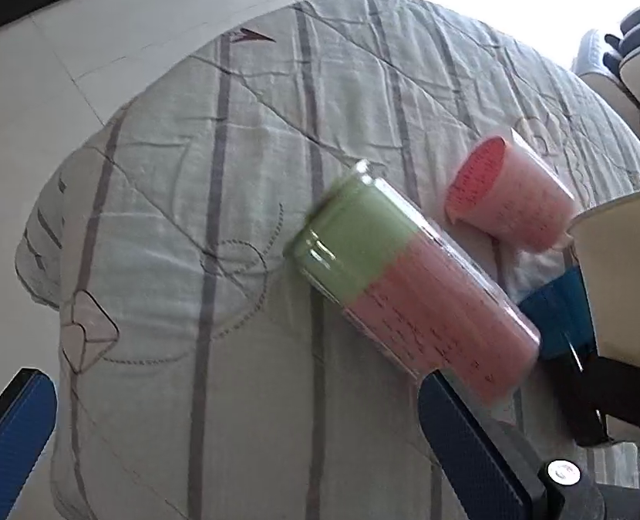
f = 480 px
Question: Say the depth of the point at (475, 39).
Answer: 39.9 cm

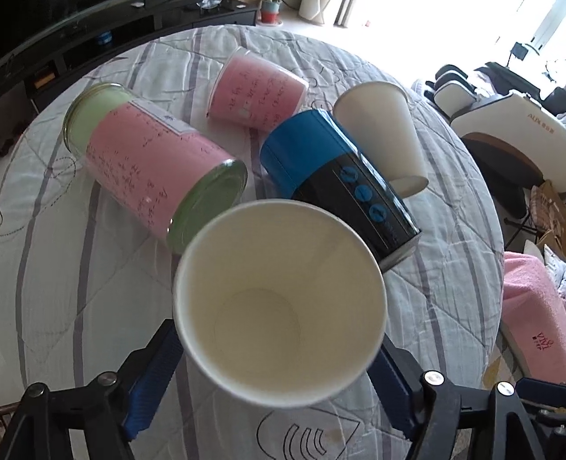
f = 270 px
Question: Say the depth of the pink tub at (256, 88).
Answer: 18.8 cm

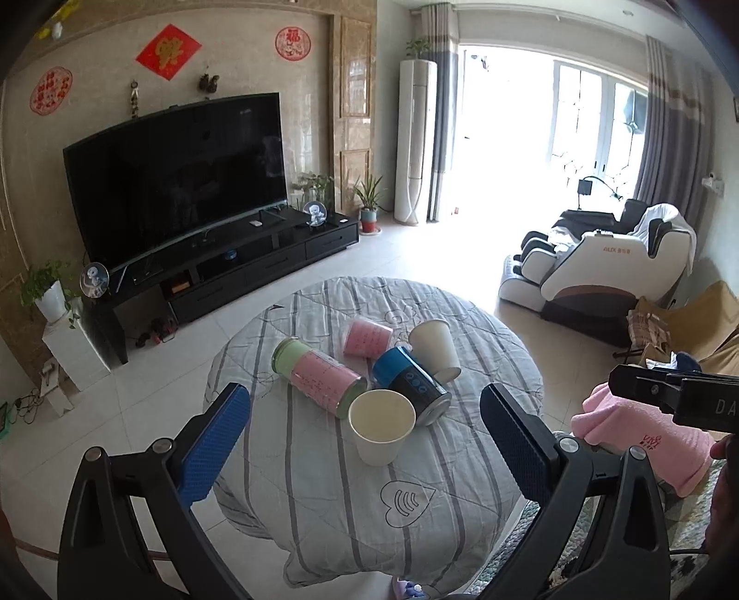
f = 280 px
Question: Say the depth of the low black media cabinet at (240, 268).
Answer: 166.3 cm

